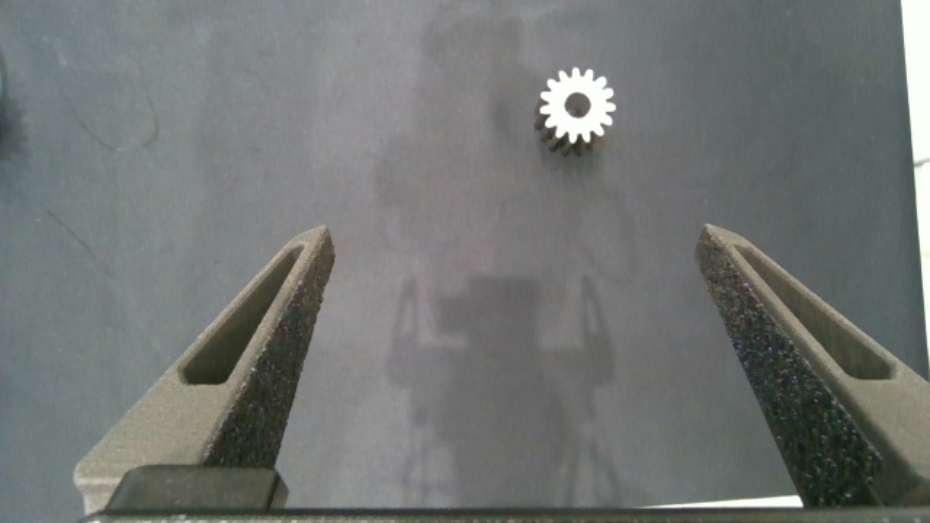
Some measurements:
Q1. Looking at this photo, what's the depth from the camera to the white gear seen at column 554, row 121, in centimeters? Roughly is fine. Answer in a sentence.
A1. The depth is 26 cm.

